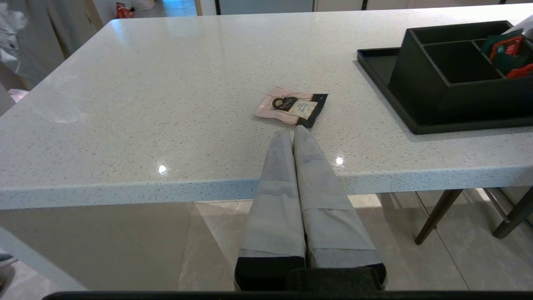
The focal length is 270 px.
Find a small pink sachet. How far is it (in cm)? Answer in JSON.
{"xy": [291, 106], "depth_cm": 40.1}
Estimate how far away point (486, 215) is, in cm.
125.0
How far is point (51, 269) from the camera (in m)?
0.443
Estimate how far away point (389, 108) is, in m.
0.409
